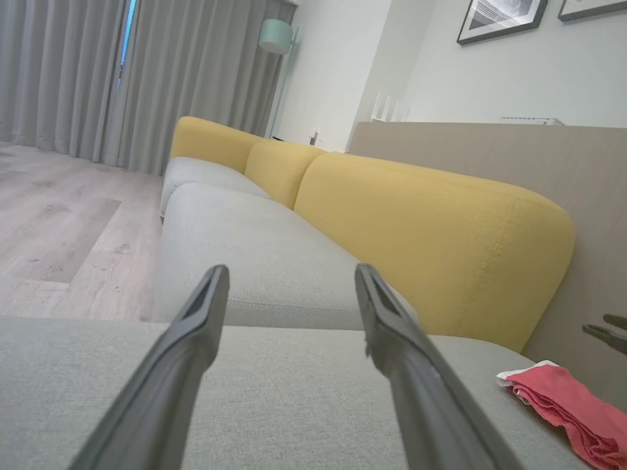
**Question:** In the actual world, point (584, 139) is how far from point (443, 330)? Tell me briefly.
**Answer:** Straight-line distance, point (584, 139) to point (443, 330): 0.642 meters.

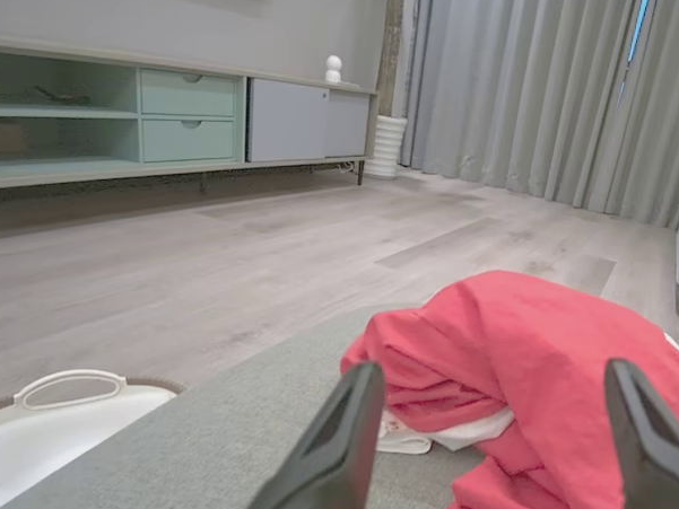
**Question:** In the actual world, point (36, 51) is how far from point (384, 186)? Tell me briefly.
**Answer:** Straight-line distance, point (36, 51) to point (384, 186): 1.853 meters.

